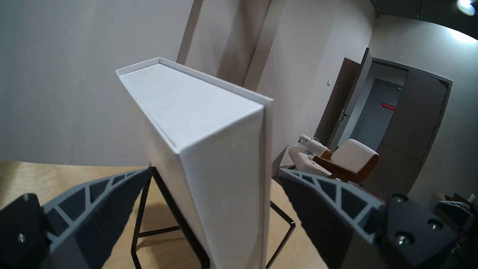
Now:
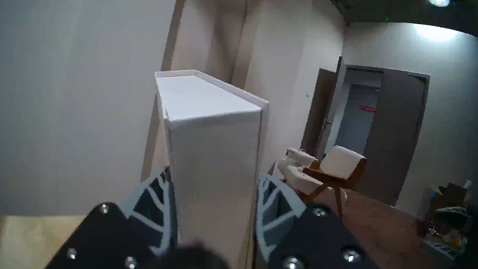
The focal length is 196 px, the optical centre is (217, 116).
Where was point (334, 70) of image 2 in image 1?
[359, 62]
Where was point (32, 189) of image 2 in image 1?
[48, 148]
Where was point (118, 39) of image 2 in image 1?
[142, 7]
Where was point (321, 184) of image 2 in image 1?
[330, 174]
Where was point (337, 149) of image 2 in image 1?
[351, 142]
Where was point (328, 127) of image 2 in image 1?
[346, 119]
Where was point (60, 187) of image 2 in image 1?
[76, 148]
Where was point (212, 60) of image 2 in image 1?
[235, 36]
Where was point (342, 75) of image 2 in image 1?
[367, 67]
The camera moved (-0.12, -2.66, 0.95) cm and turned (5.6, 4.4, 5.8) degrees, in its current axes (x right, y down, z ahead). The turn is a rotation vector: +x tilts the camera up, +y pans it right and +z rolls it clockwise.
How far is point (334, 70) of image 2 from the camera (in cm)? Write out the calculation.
Same point in image 1: (359, 62)
Lens distortion: too large to triangulate
Depth by eye ≈ 345.5 cm
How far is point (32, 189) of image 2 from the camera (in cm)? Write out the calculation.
Same point in image 1: (48, 148)
Lens distortion: too large to triangulate
Depth by eye ≈ 100.8 cm
